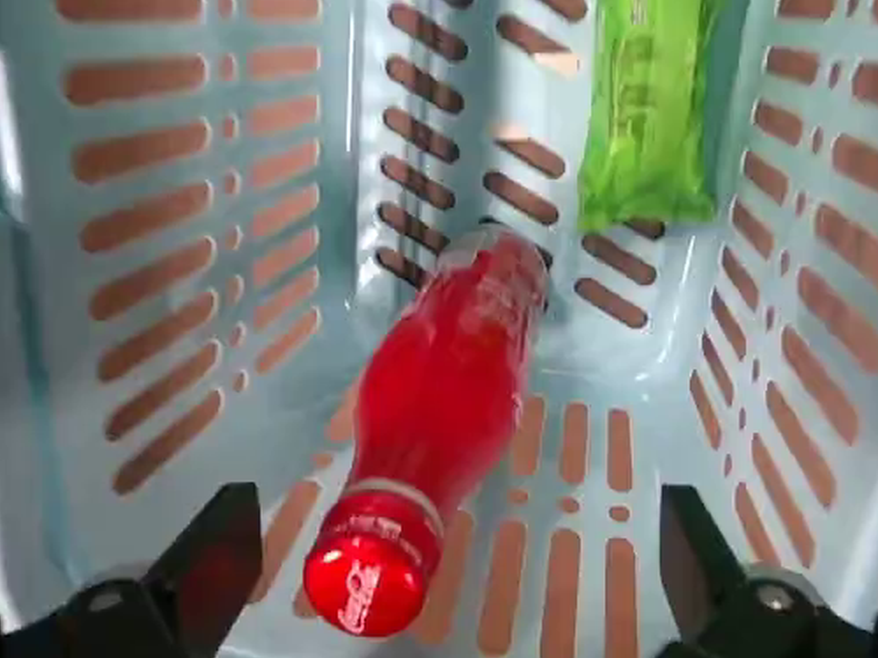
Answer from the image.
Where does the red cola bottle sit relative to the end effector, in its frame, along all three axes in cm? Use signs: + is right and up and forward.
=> (-1, 1, 2)
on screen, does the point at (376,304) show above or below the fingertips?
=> above
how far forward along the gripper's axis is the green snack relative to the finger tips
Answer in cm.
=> 10
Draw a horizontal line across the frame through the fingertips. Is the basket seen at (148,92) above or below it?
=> above
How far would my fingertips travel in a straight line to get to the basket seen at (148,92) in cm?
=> 13
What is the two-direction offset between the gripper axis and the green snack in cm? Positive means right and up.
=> (6, 11)
